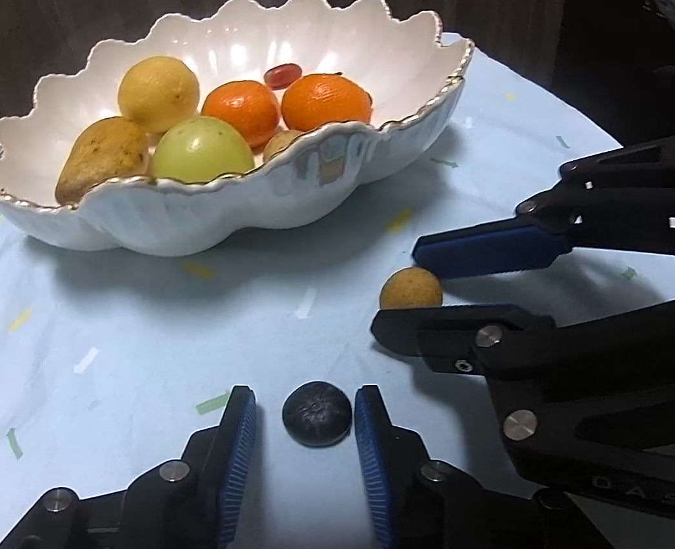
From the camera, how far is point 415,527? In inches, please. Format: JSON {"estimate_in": 2.5}
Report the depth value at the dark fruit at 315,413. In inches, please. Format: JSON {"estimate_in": 4.4}
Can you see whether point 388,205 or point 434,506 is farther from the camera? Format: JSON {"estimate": "point 388,205"}
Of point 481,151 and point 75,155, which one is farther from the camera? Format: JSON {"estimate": "point 481,151"}
